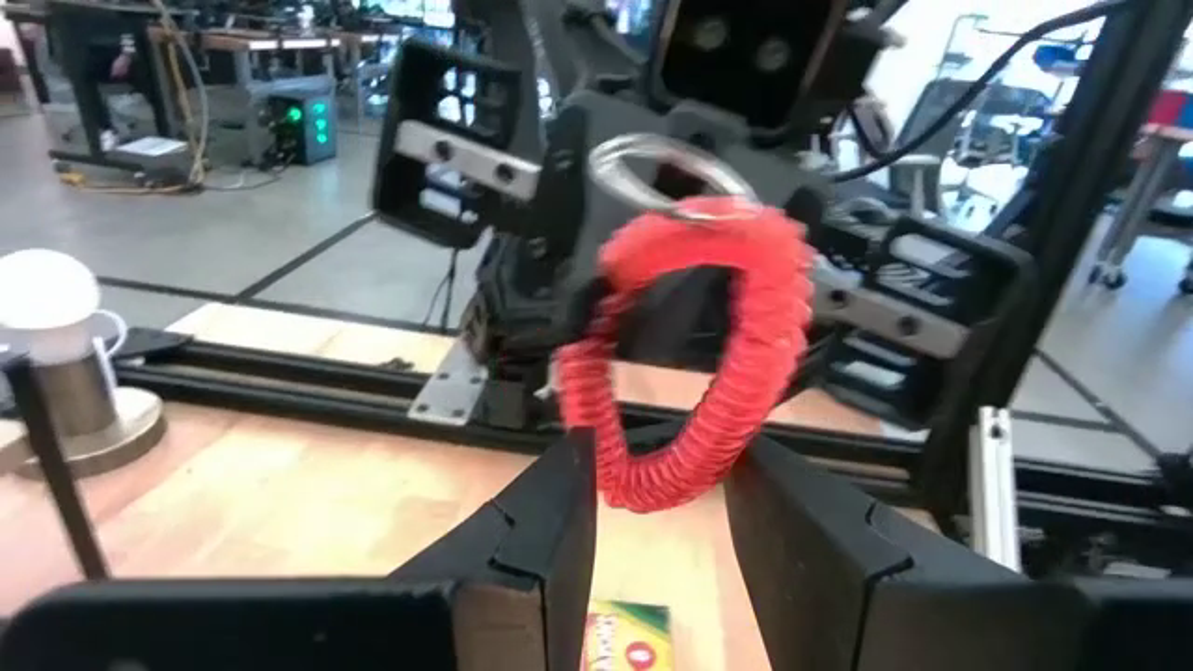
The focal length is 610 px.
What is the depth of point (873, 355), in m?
0.18
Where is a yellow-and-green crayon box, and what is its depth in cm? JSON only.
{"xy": [627, 630], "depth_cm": 36.2}
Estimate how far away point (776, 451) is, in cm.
9.3
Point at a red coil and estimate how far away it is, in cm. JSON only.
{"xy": [752, 243], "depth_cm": 9.1}
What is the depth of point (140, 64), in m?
3.65
